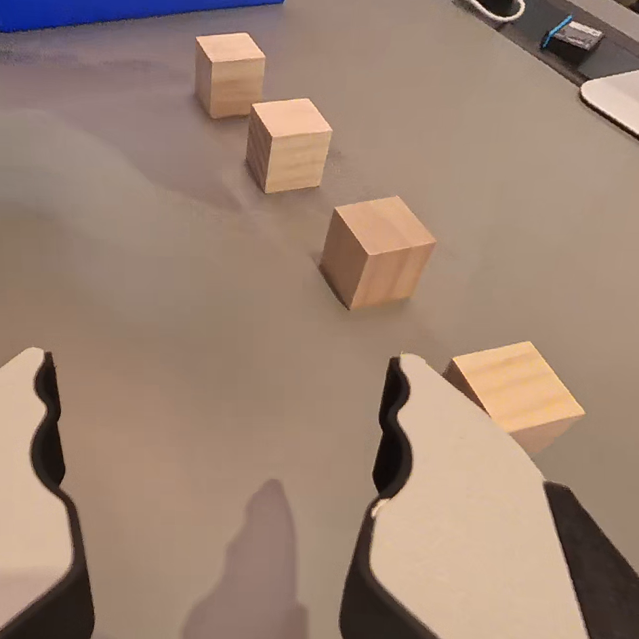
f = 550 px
- Which has more distance from the camera: the surface at [83, 373] or the surface at [623, 227]?
- the surface at [623, 227]
- Distance of the surface at [608, 38] from the lens? Answer in cm.
- 61.7 cm
- Does the surface at [554, 38] sit beyond the 85 cm mark from the camera? Answer yes or no.
- no
- Camera distance of the surface at [303, 529]? Answer in cm.
- 21.4 cm
- camera to the surface at [14, 249] distance pls
Answer in cm.
- 28.8 cm
- What's the distance to the surface at [137, 370] from the camera position? Answer in cm.
- 25.0 cm
